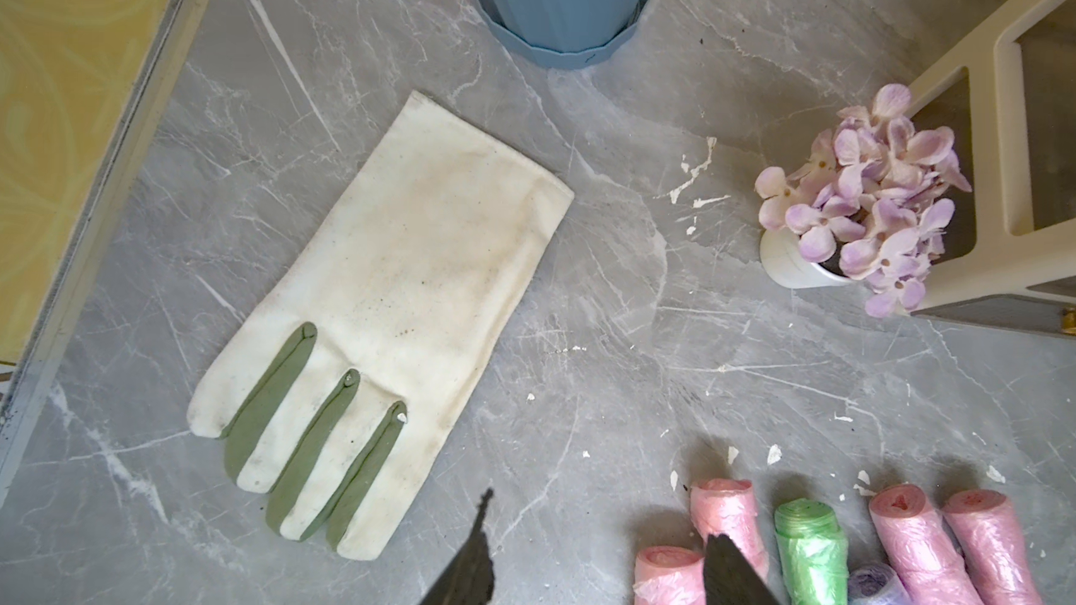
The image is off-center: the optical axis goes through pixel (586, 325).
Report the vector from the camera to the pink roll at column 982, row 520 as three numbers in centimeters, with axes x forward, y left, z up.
[26.3, -24.2, -11.7]

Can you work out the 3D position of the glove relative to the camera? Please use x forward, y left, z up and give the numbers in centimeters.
[25.3, 15.4, -4.0]

